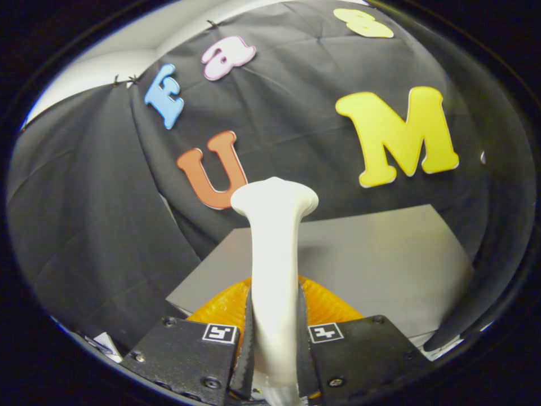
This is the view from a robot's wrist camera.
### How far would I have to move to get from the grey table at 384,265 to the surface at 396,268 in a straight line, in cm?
1.8

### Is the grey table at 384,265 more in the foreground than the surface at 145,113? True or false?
true

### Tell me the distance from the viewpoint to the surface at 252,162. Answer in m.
0.547

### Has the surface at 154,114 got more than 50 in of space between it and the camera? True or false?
false

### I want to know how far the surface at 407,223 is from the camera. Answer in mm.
252

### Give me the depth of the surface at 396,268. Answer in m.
0.180

